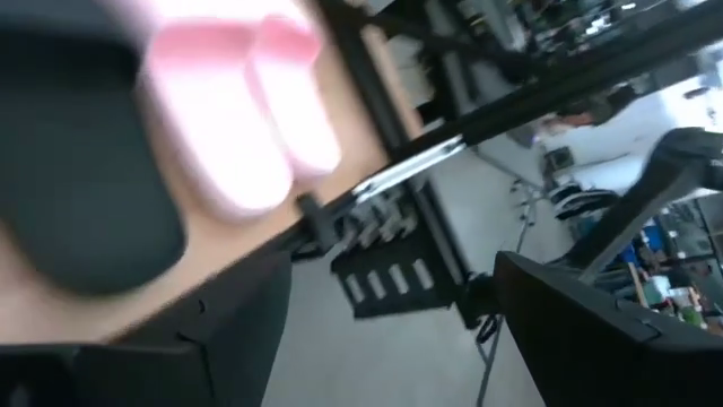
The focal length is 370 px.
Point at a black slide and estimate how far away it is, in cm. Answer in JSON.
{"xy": [88, 214], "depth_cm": 19.1}
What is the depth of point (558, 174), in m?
5.53
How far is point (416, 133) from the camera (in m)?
0.62
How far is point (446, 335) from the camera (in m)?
2.24
